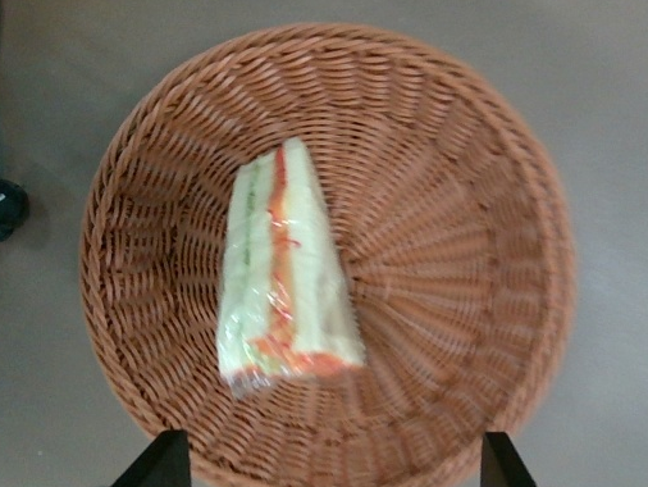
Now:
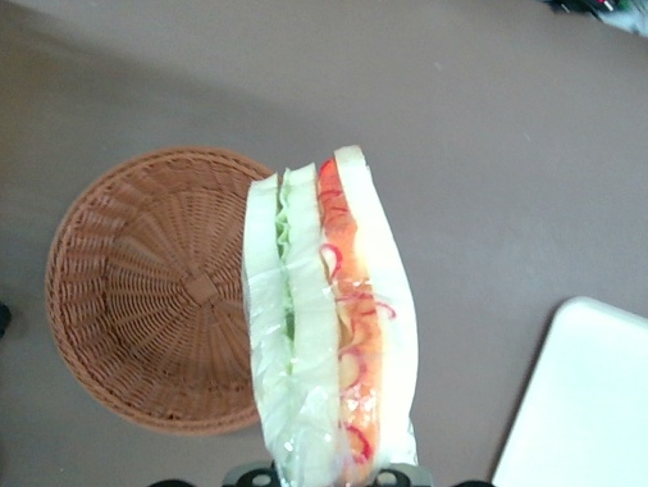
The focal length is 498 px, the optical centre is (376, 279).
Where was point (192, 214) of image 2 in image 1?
[353, 152]
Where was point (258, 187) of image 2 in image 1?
moved
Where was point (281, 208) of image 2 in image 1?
moved
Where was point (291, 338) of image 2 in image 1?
moved
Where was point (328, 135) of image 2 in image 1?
[612, 96]
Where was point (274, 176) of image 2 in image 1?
moved
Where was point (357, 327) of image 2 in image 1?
moved
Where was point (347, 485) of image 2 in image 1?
moved
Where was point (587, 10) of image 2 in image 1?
out of view
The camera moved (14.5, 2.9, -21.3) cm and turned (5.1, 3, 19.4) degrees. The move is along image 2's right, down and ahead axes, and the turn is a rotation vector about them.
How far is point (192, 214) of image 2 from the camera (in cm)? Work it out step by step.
Same point in image 1: (353, 152)
Lens distortion: small
With the camera's turn undone = (353, 152) rotated by (-5.1, -3, -19.4) degrees = (295, 216)
Parallax in x = 295 - 192 = 103 px
Pixels from centre = 295 - 376 = -81 px
Depth = (focal length × move right - pixels from centre × move ahead) / parallax = (498 × 14.5 - (-81) × (-21.3)) / 103 = (7221 - 1725.3) / 103 = 5495.7 / 103 = 53.4 cm
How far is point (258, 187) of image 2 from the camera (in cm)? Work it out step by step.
Same point in image 1: it moved, so can't triangulate
Depth ≈ 19.7 cm
